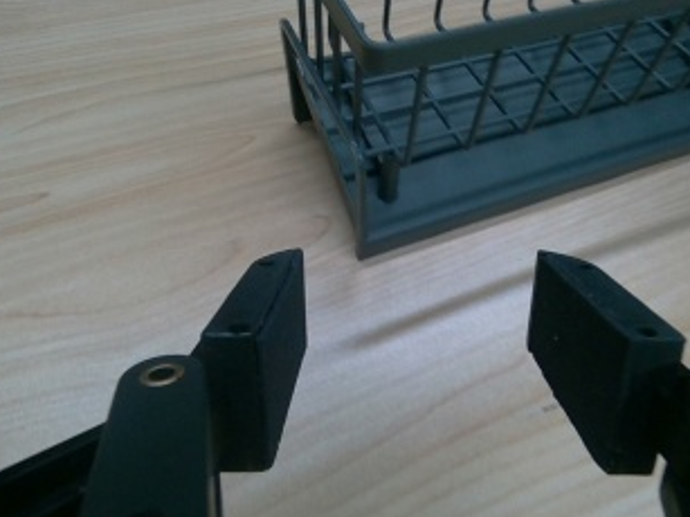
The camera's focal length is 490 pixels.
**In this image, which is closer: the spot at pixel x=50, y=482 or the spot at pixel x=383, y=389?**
the spot at pixel x=50, y=482

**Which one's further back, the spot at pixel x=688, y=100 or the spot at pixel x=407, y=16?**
the spot at pixel x=407, y=16

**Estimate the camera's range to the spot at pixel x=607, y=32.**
25.1 centimetres

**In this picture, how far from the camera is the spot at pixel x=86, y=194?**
23.3 centimetres

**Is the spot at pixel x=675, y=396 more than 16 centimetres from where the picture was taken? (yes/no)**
no

